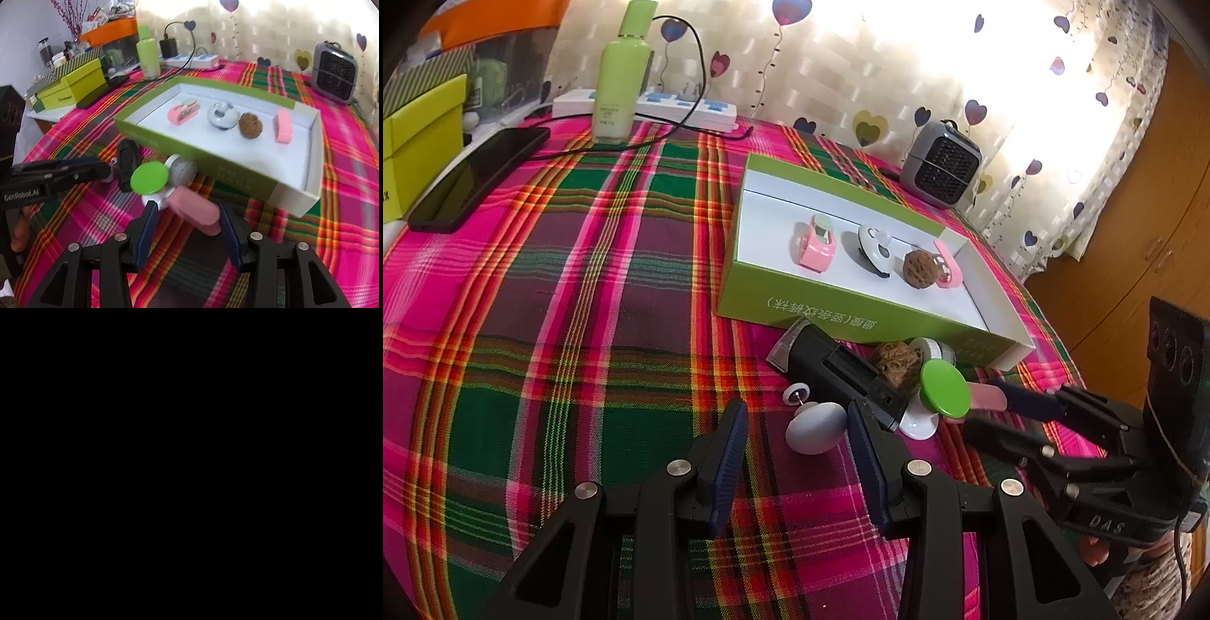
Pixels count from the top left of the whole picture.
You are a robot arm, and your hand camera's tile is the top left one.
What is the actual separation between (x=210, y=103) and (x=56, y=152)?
0.296 meters

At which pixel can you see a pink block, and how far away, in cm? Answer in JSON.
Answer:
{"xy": [194, 210], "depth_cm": 11.2}

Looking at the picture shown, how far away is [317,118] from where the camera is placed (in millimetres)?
164

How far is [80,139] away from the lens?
24.3 cm

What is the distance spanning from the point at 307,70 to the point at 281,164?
45.6 cm

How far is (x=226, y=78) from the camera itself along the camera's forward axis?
339mm

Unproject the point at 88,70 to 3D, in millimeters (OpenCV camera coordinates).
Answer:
(-310, -267, 390)

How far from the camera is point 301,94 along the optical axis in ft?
0.915

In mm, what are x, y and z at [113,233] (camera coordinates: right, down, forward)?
(-71, 72, 127)

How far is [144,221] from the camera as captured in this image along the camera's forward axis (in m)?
0.085

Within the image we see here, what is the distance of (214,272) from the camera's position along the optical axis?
98mm

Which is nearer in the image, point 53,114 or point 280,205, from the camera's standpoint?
point 280,205

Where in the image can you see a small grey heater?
(334, 70)

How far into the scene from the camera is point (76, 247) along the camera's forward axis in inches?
2.23

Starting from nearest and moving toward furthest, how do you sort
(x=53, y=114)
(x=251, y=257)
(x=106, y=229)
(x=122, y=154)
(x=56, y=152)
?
1. (x=251, y=257)
2. (x=106, y=229)
3. (x=122, y=154)
4. (x=56, y=152)
5. (x=53, y=114)

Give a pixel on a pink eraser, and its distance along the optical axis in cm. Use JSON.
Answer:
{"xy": [283, 126], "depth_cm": 17.1}

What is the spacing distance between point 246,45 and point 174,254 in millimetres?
573

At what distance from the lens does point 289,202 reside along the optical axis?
112mm

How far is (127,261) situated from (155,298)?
0.213 feet

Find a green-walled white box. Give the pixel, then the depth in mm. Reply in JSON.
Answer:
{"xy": [243, 171], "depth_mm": 124}

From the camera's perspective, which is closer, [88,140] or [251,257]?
[251,257]
